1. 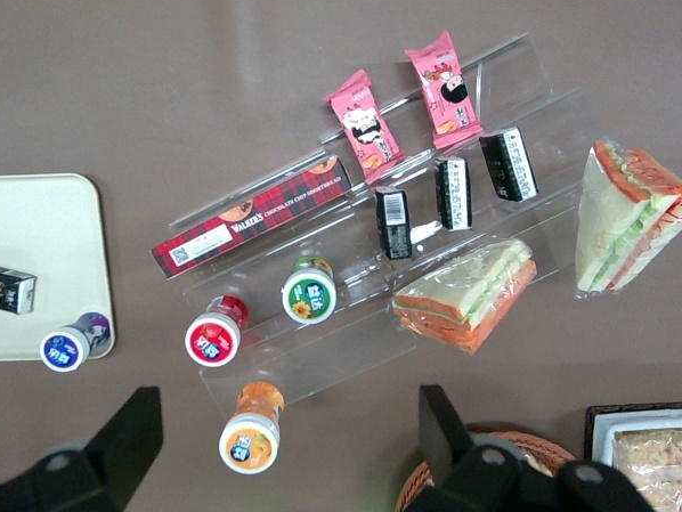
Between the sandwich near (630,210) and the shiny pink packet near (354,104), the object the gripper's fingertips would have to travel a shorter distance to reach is the sandwich.
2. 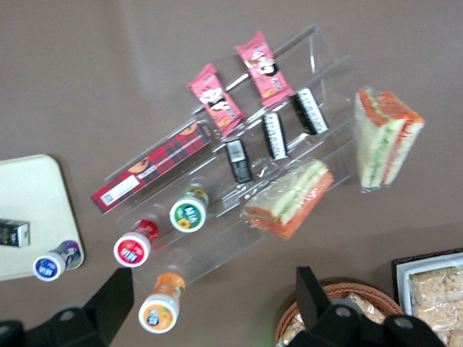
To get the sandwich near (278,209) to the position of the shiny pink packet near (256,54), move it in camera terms 0.017 m to the left, 0.255 m up and 0.140 m forward.
